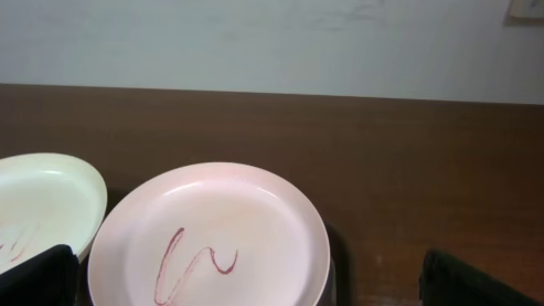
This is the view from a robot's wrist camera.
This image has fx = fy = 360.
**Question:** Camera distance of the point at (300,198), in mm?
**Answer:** ~322 mm.

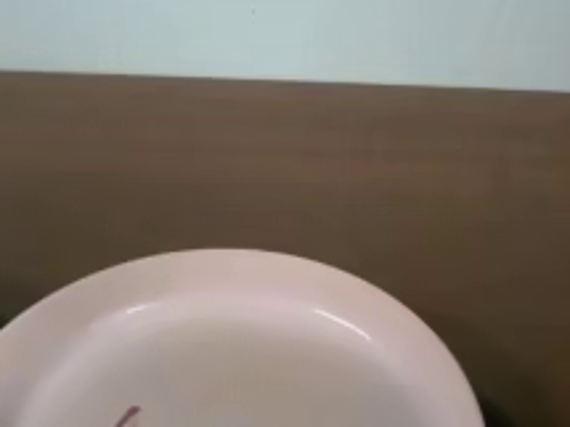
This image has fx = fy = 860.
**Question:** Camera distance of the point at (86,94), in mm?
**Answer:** ~582 mm.

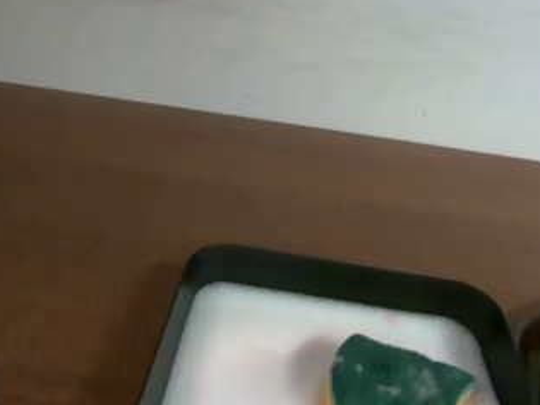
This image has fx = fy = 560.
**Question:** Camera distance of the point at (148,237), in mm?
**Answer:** ~399 mm.

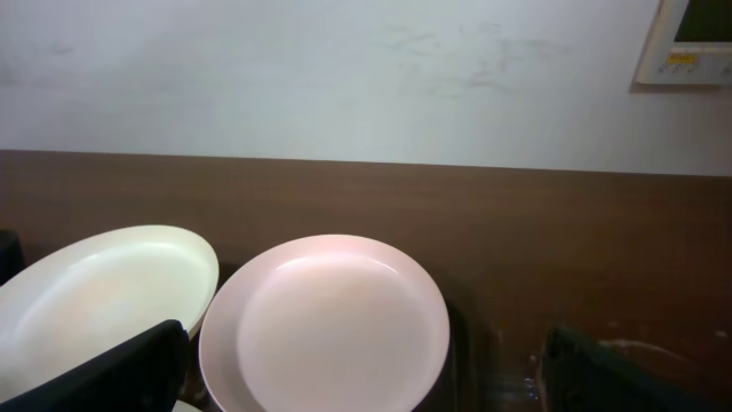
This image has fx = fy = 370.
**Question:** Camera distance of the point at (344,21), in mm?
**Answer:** ~487 mm.

